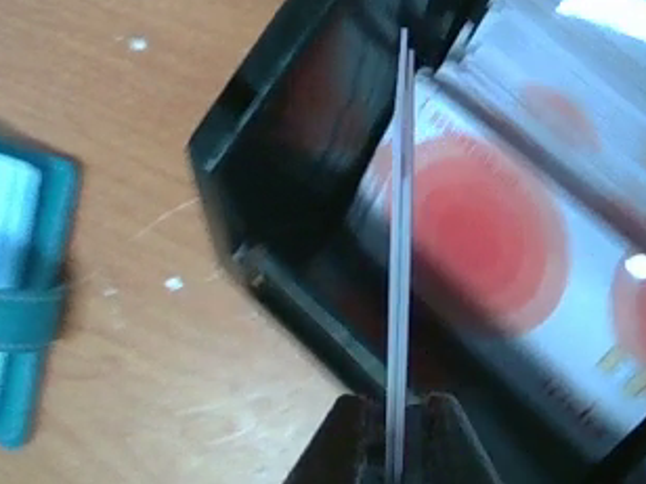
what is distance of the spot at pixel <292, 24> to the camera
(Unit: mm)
I'd estimate 158 millimeters.
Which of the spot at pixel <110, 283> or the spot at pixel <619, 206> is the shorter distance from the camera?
That would be the spot at pixel <619, 206>.
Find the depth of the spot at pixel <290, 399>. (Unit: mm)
The camera is 256 millimeters from the spot at pixel <290, 399>.
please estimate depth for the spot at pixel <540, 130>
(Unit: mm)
Maybe 189 millimeters.
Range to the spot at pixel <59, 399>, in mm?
The camera is 299 millimeters from the spot at pixel <59, 399>.
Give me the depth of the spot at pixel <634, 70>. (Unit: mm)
179 millimeters from the camera.
